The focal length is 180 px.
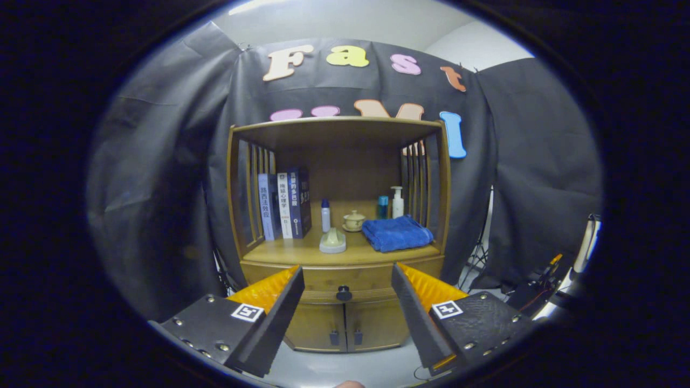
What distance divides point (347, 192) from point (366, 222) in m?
0.219

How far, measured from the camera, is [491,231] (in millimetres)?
872

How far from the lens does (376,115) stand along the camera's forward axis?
0.733 m

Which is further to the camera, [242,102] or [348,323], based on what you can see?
[242,102]

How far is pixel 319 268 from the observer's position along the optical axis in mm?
385

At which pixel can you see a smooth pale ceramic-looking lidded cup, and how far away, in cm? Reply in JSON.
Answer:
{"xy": [353, 219], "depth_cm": 62.6}

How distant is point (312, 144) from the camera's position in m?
0.609

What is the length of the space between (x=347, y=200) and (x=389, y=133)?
369 mm

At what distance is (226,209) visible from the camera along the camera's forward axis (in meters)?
0.648

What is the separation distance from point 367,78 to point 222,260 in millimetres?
1294

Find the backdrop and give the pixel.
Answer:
[161,188]

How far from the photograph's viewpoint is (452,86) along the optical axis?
739 millimetres

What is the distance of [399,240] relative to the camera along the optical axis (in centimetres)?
44.2

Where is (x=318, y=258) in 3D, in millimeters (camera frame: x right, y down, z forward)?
(-78, 168, 427)

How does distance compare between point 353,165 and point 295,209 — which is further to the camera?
point 353,165

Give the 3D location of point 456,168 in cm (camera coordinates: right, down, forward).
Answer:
(57.1, -20.0, 80.0)

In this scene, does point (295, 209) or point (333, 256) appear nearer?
point (333, 256)

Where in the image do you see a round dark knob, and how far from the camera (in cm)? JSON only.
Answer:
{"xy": [344, 292], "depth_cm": 35.6}

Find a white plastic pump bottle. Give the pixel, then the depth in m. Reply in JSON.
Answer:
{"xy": [399, 202], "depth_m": 0.665}

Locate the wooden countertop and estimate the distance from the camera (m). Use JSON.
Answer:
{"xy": [285, 251], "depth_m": 0.464}

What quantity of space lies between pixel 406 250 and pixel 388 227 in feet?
0.333

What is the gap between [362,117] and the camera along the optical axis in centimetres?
37.1

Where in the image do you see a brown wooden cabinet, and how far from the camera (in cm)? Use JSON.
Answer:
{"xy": [337, 134], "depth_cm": 49.6}
